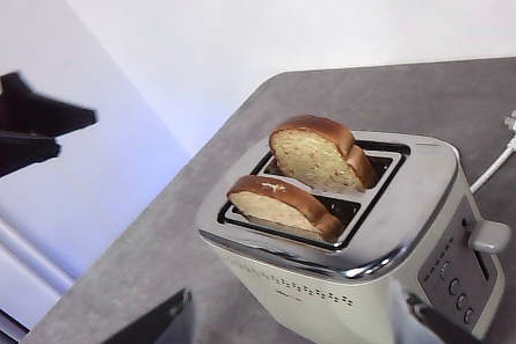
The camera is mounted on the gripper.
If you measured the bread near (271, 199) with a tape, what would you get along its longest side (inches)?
about 3.9 in

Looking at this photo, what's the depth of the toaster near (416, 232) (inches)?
about 14.7 in

